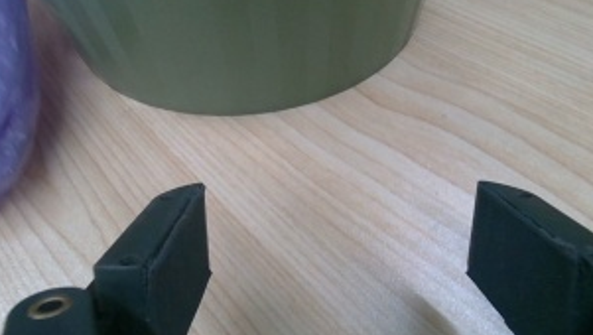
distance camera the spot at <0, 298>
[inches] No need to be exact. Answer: Estimated at 5 inches.
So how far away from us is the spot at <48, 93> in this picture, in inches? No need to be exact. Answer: It's 7 inches away.
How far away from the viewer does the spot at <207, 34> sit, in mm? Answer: 130 millimeters.
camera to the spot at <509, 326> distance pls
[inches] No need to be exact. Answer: Looks like 3 inches.
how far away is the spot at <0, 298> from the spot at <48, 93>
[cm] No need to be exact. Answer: Best guess: 9 centimeters.
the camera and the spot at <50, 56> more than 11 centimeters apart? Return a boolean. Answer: true
